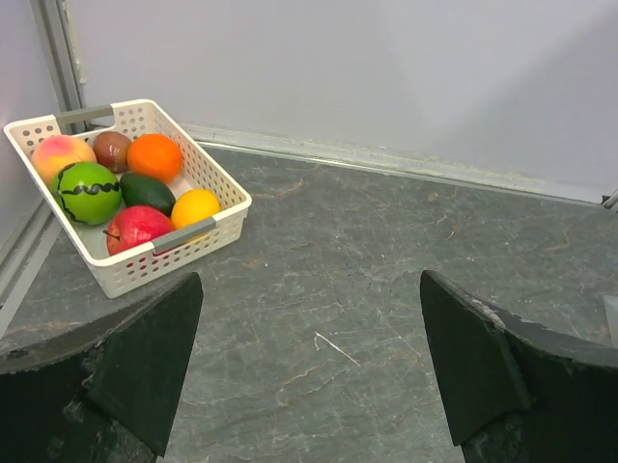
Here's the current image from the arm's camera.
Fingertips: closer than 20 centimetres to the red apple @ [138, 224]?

No

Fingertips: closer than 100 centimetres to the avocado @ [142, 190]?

Yes

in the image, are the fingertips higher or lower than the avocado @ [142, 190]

Lower

